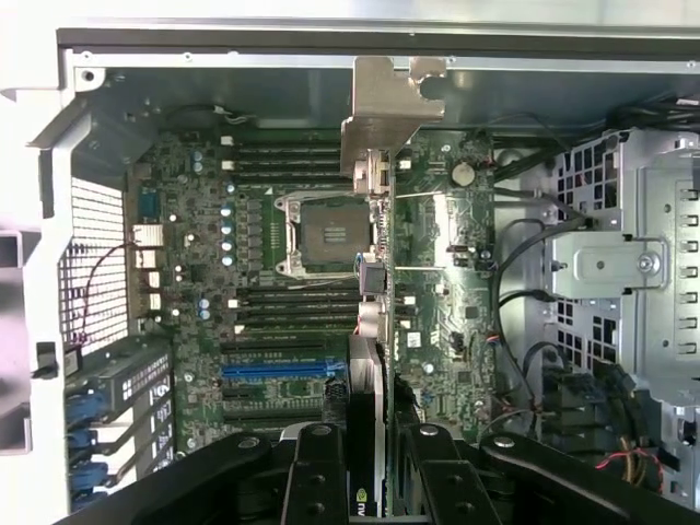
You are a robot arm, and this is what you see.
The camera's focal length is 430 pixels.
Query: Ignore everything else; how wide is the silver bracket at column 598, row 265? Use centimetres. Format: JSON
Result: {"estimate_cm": 4.7}
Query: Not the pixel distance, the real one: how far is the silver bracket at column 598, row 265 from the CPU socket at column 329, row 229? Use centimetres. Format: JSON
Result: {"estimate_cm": 20.9}
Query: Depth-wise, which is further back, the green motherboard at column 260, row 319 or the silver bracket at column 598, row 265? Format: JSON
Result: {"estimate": "green motherboard"}
